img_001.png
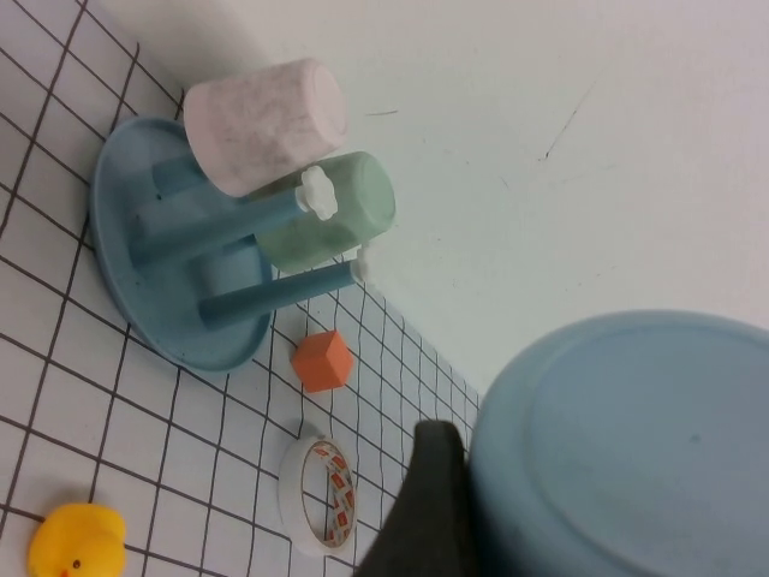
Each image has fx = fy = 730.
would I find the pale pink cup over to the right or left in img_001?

Left

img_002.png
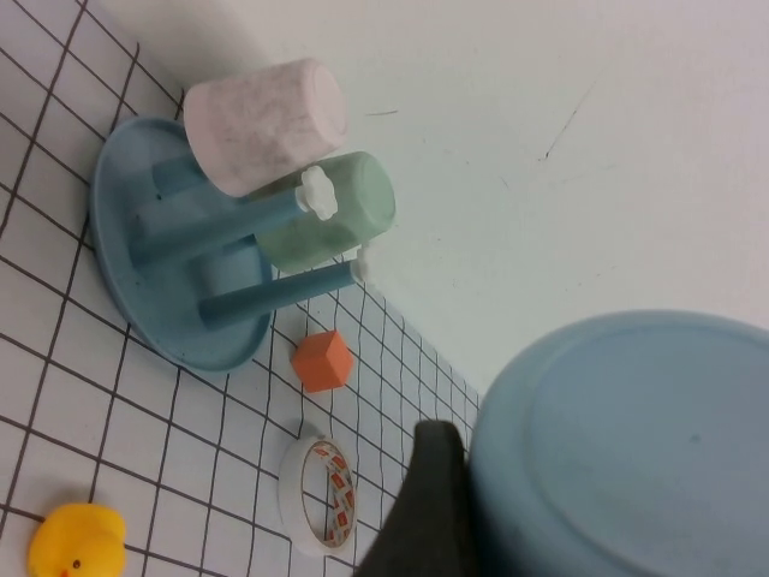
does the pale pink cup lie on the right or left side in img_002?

Left

